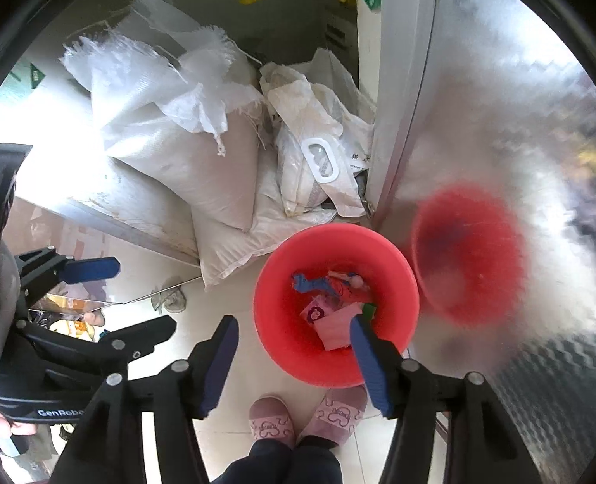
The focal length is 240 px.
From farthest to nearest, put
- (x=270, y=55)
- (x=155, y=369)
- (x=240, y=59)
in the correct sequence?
(x=155, y=369), (x=270, y=55), (x=240, y=59)

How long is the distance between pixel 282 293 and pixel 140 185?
29.6 cm

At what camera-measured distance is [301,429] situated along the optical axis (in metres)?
0.455

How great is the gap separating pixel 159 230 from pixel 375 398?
38.5cm

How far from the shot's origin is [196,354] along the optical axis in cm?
7.6

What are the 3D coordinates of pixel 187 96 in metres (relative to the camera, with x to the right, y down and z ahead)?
(-0.109, -0.147, 0.185)

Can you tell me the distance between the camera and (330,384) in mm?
260

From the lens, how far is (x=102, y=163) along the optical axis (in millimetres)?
227

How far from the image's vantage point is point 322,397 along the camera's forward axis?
475 mm

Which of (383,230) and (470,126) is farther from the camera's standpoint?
(383,230)

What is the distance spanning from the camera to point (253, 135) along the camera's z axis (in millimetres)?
335

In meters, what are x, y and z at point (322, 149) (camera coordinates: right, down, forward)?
(0.036, -0.133, 0.322)

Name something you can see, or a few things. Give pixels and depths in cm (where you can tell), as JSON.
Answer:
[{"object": "red bin", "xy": [293, 350], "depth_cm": 34.7}, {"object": "shiny metal door", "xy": [507, 110]}, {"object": "white sacks", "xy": [184, 149], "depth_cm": 24.7}, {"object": "tiled floor", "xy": [224, 305], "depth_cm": 57.7}]

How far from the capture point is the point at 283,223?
0.444 m

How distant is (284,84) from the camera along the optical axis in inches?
9.50

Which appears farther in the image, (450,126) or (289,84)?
(289,84)

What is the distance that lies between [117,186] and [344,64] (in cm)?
34.1

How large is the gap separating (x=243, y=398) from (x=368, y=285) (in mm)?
424
